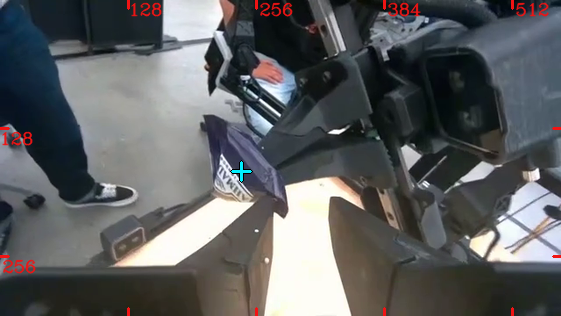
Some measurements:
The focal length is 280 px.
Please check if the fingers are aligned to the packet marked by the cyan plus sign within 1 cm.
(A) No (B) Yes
A
